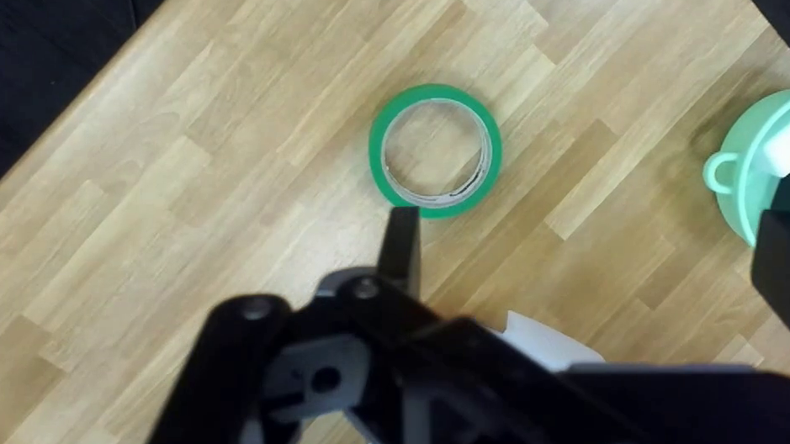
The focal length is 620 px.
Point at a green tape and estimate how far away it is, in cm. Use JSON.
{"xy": [440, 205], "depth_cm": 46.6}
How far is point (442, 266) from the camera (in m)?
0.501
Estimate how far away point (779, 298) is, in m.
0.148
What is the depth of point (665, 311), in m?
0.545
